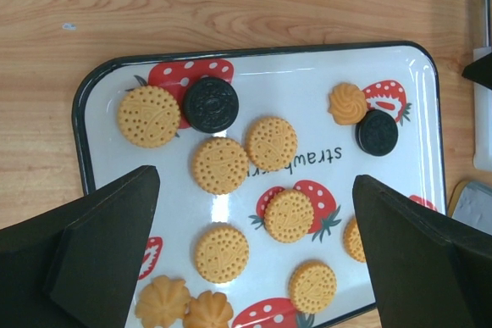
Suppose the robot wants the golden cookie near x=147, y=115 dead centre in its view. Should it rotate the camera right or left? Left
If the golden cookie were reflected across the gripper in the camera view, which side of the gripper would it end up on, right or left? Right
